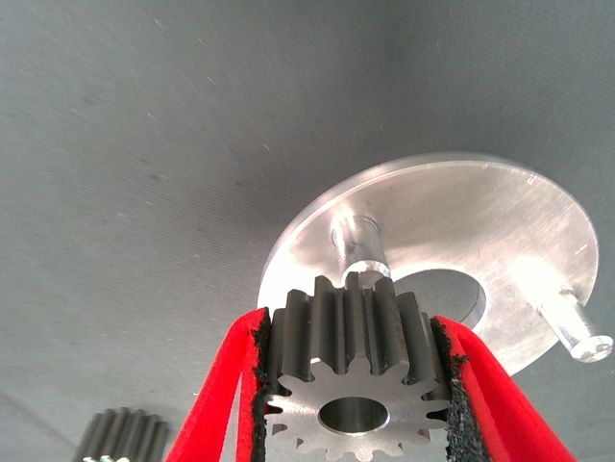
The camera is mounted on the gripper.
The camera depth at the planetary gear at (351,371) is 7.4 cm.
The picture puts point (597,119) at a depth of 11.5 cm.
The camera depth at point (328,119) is 11.1 cm.
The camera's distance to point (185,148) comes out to 11.4 cm.
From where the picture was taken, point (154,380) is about 17.9 cm away.
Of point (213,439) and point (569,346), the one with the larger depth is point (569,346).
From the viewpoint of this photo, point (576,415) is 21.7 cm away.
